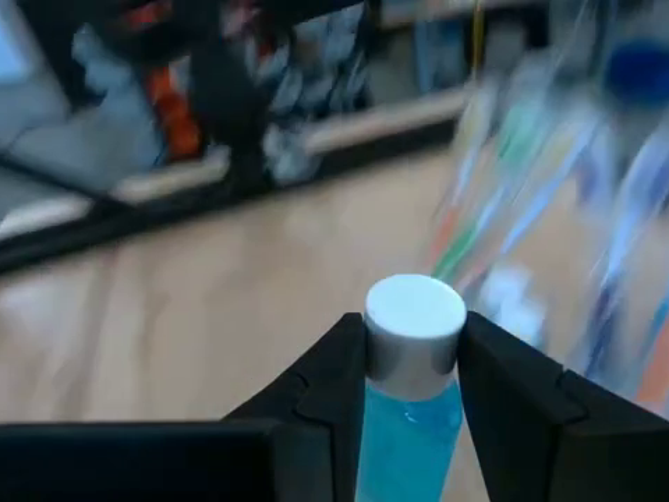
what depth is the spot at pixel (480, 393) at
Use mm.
84
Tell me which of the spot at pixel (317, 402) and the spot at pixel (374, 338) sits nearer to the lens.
spot at pixel (317, 402)
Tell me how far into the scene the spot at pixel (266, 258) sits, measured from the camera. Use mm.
475
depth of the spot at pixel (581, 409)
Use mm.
59
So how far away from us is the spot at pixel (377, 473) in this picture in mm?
117
